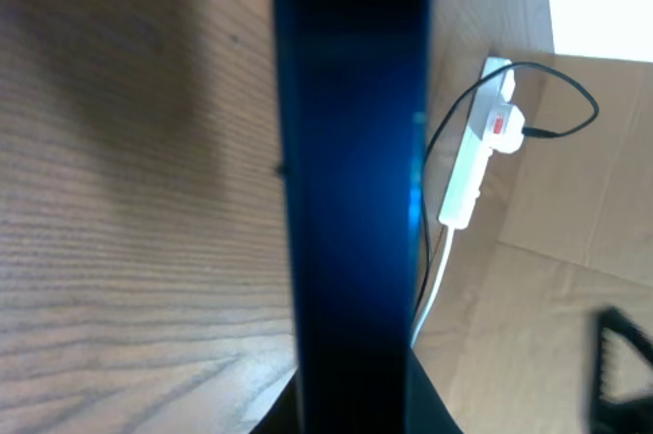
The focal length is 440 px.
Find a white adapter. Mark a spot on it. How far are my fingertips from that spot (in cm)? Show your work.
Where the fingertips would meet: at (363, 359), depth ≈ 9.5 cm
White adapter: at (494, 123), depth ≈ 49.3 cm
Ahead = object depth - fingertip depth = 49.3 - 9.5 = 39.8 cm
Right of the fingertips ≈ 14.4 cm
Down from the fingertips ≈ -12.6 cm
Straight-line distance = sqrt(ahead^2 + right^2 + down^2) = sqrt(39.8^2 + 14.4^2 + (-12.6)^2) = 44.2 cm
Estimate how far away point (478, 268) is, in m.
0.821
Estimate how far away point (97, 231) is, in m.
0.162
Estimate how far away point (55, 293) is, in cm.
15.5
